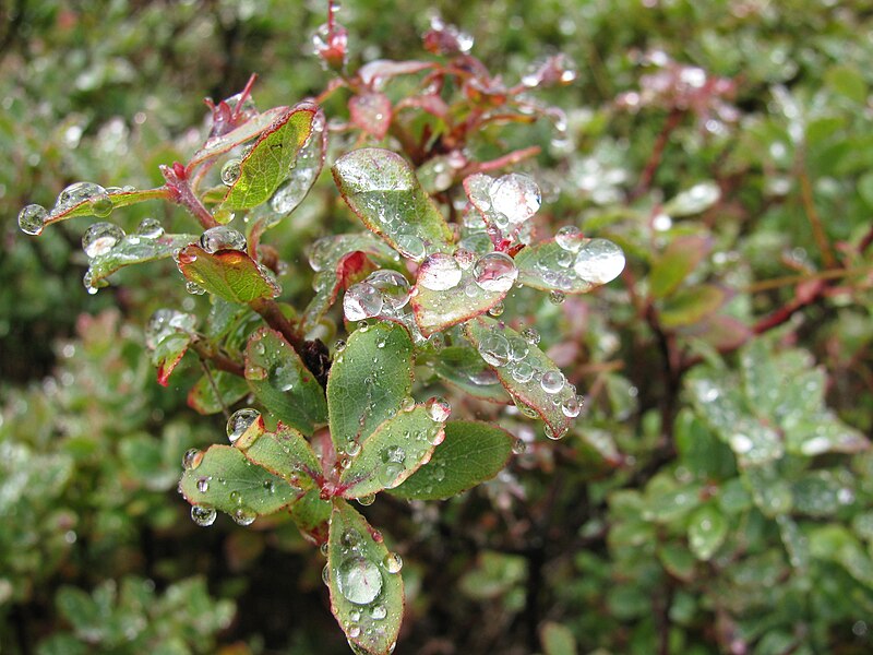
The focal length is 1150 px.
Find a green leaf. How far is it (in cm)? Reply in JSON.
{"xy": [368, 382], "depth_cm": 13.1}
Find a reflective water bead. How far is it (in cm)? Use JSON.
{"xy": [599, 261], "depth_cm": 13.3}
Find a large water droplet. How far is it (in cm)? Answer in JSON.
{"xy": [515, 197], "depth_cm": 13.2}
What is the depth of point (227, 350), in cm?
14.9
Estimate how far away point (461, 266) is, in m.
0.127
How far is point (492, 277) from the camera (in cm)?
12.5
